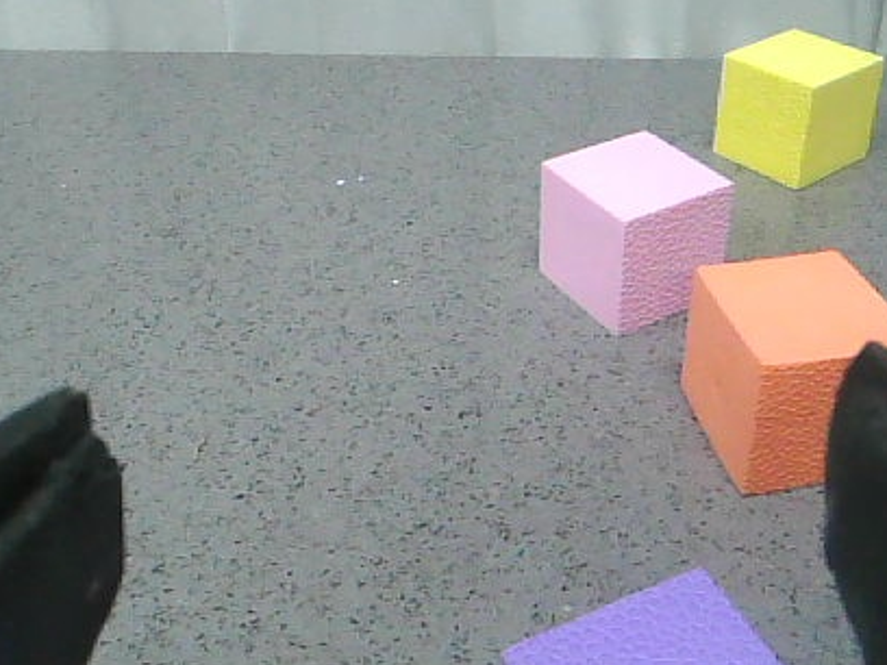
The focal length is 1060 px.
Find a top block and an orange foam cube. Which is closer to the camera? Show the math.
Top block: pixel (796, 101), depth ≈ 55.2 cm
Orange foam cube: pixel (777, 324), depth ≈ 37.0 cm
Comparison: 37.0 < 55.2
Closer: orange foam cube
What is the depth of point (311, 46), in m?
0.739
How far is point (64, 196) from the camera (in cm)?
57.3
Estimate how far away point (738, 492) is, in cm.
38.6
